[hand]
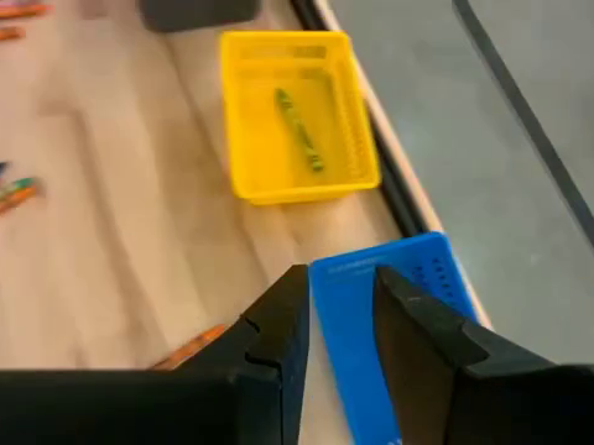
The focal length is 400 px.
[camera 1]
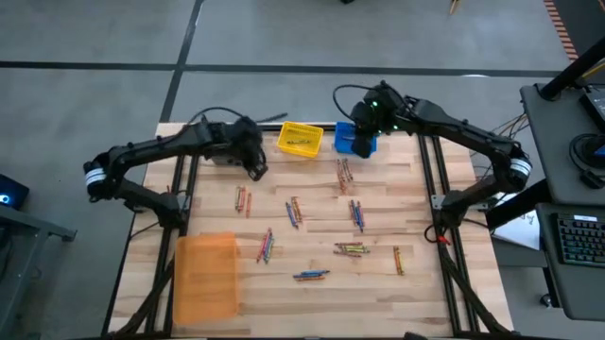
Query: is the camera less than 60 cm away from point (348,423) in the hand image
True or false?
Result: true
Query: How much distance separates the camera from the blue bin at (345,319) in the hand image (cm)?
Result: Roughly 33.1 cm.
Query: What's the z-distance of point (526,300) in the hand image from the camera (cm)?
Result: Roughly 123.6 cm.
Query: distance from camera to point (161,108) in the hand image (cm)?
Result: The camera is 37.5 cm from point (161,108) in the hand image.
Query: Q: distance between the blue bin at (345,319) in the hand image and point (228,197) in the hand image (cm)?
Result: That's roughly 14.5 cm.
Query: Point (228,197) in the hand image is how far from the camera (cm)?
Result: The depth is 35.6 cm.
